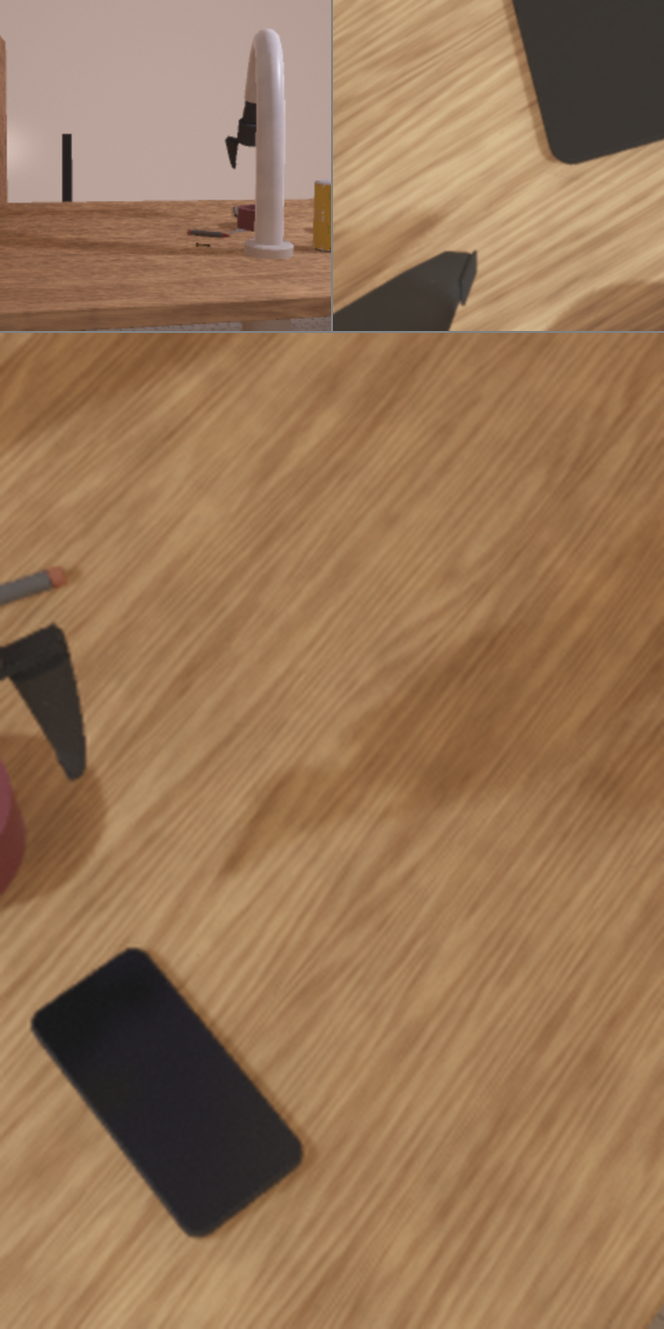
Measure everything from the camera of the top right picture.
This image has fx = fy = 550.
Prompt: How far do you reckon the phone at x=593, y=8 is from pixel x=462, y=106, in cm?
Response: 8.2 cm

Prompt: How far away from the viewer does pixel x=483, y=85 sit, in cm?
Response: 28.0 cm

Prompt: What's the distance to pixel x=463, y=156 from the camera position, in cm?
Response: 27.9 cm

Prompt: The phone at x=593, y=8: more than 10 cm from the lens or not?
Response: yes

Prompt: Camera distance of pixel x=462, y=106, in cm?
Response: 28.2 cm

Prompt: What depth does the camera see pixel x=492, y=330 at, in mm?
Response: 265 mm

